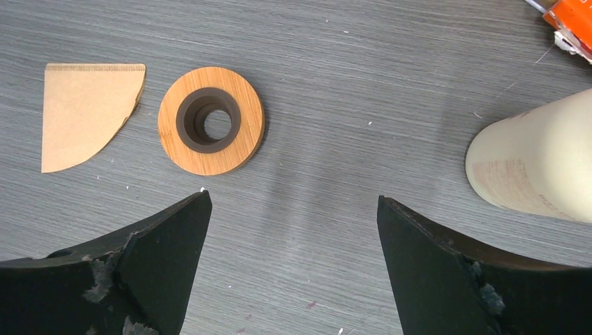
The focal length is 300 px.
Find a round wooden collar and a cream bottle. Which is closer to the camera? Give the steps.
Round wooden collar: at (210, 90), depth: about 27.4 cm
Cream bottle: at (529, 155), depth: about 17.6 cm
Compare the depths: 17.6 < 27.4
Answer: cream bottle
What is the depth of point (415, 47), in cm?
28.0
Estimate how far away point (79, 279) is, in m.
0.062
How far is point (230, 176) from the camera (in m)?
0.295
